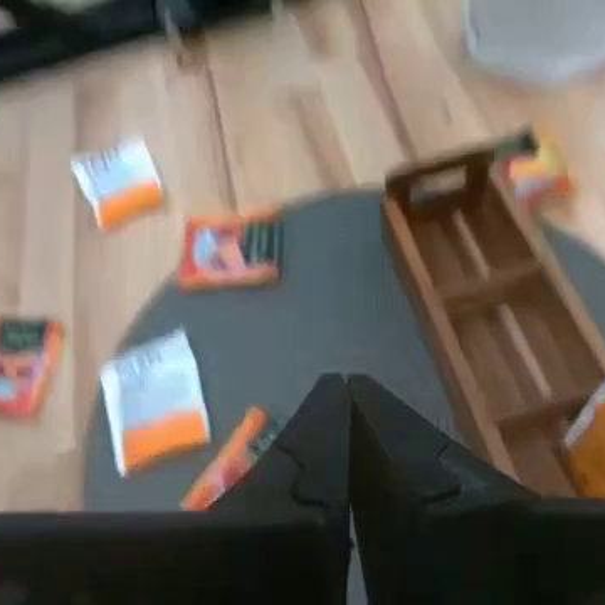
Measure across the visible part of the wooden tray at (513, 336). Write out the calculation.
Real size ~ 17.9 cm
Edges: (423, 165), (559, 437)
Size in the image = sqrt((559 - 423)**2 + (437 - 165)**2) = 304 px
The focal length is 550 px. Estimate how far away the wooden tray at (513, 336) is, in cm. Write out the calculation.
Distance from the camera = focal length * real size / size in the image = 550 * 17.9 / 304 = 32.4 cm
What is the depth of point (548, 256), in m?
0.311
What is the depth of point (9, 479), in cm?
35.5
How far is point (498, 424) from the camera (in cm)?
27.8
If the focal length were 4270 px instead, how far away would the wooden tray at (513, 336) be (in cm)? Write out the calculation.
Distance from the camera = focal length * real size / size in the image = 4270 * 17.9 / 304 = 251.4 cm
